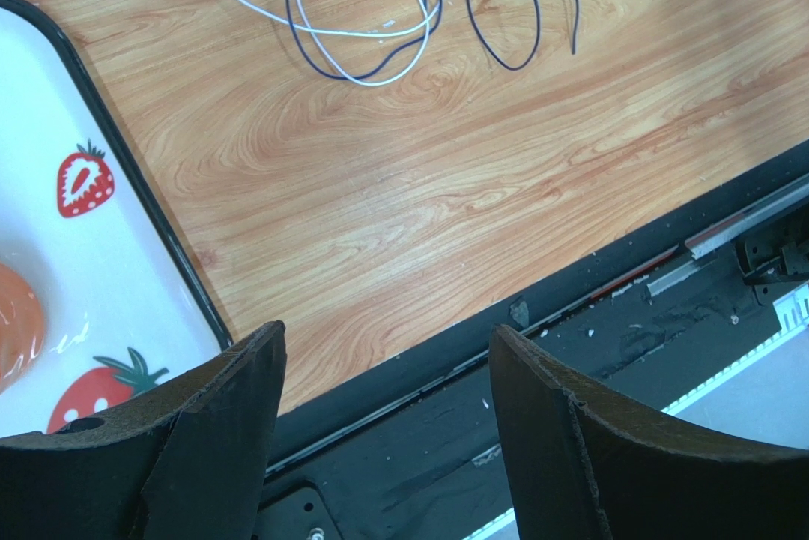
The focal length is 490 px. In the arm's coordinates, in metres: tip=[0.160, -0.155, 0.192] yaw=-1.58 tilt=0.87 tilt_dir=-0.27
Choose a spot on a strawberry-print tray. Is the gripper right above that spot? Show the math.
Strawberry-print tray: at (28, 193)
Where the gripper would land: (309, 289)
Gap right in the image: about -0.160 m
Gap up in the image: about 0.056 m
Image right, in the arm's axes = (cos(yaw), sin(yaw)) = (cos(-1.58), sin(-1.58)) = (-0.009, -1.000)
Image up, in the arm's axes = (-sin(yaw), cos(yaw)) = (1.000, -0.009)
Move = gap right * image right + gap up * image up = -0.160 * (-0.009, -1.000) + 0.056 * (1.000, -0.009) = (0.057, 0.159) m
Target = tip + move = (0.160, -0.155) + (0.057, 0.159) = (0.217, 0.004) m
Distance to move = sqrt(0.057^2 + 0.159^2) = 0.169 m
Lined up (within 0.02 m)? 0.169 >= 0.02, so no
